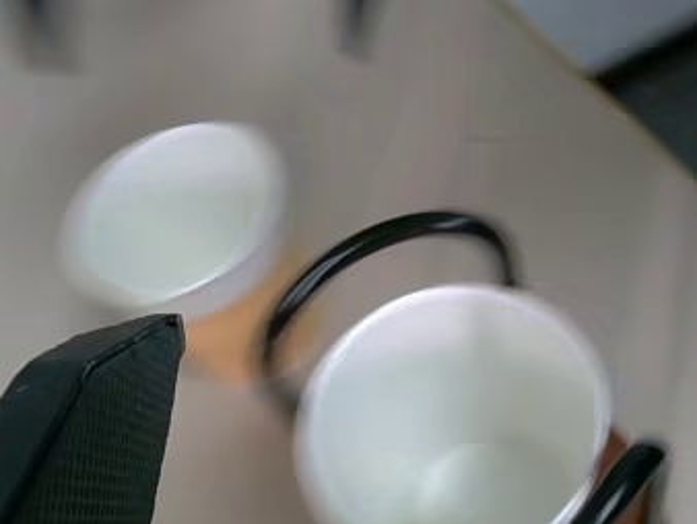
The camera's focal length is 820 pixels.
Input: What's the z-distance of point <201, 302> from the camera?
[1] 11 inches
[2] 20 inches
Output: 1
Input: Let me know the depth of point <135, 368>.
[1] 15 inches
[2] 3 inches
[3] 2 inches
[4] 7 inches
Output: 2
Input: Range to point <137, 269>?
[1] 27 inches
[2] 11 inches
[3] 7 inches
[4] 17 inches
Output: 2
Input: What's the distance to point <159, 428> from the camera position?
[1] 2 inches
[2] 1 inch
[3] 4 inches
Output: 3
Input: For this image, determine the depth of point <351, 399>.
[1] 17 inches
[2] 9 inches
[3] 5 inches
Output: 2
